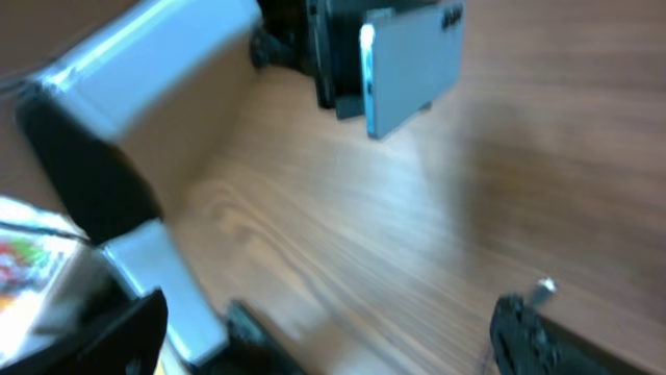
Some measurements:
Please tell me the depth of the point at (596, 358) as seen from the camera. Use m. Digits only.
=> 0.061
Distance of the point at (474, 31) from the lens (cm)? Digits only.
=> 55.8
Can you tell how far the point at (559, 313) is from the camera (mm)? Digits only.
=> 348
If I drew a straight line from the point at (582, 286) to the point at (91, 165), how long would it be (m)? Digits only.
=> 0.467
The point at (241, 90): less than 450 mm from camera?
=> Nope.
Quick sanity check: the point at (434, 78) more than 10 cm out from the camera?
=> Yep.
